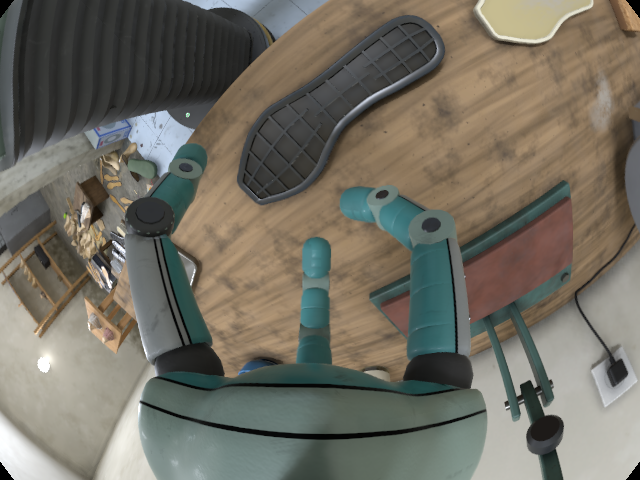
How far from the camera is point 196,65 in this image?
41.3 cm

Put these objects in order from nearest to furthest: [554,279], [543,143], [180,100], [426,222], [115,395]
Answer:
[426,222]
[543,143]
[554,279]
[180,100]
[115,395]

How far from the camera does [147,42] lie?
0.784 ft

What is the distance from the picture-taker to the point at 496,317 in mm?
298

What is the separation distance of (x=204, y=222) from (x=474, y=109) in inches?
13.64

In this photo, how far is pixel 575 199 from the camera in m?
0.182

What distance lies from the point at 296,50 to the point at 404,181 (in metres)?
0.169

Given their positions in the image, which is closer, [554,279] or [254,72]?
[254,72]

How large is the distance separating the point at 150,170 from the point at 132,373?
119.47 inches

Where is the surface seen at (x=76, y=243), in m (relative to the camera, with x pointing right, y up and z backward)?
(-3.229, -0.046, -1.903)

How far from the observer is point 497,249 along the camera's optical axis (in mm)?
222

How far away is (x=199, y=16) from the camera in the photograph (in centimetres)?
33.4

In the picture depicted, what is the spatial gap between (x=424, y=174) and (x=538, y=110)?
0.546ft

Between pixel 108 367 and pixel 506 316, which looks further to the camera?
pixel 108 367

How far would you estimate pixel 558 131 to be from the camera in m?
0.149

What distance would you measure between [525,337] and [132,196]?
2.114m

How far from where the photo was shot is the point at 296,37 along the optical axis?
160 millimetres

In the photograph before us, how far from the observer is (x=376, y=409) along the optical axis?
0.081 feet

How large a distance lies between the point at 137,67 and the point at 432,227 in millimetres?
518

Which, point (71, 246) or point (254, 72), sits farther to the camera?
point (71, 246)

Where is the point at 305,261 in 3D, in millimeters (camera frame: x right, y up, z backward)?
(-9, -13, -142)

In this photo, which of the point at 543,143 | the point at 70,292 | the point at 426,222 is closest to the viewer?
the point at 426,222

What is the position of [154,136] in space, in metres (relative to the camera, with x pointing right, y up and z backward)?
(-1.021, 0.638, -1.096)
